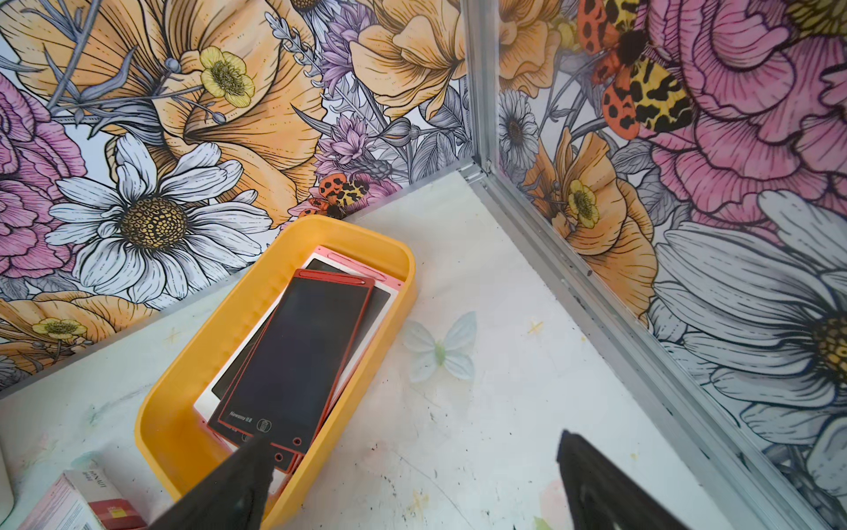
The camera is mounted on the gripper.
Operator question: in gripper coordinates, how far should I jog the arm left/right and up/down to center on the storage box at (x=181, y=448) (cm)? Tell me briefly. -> Move 29.7cm to the left and 25.6cm down.
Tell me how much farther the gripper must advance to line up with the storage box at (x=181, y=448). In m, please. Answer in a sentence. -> Projected onto the approach axis, the distance from the fingertips to the storage box at (x=181, y=448) comes to 0.179m.
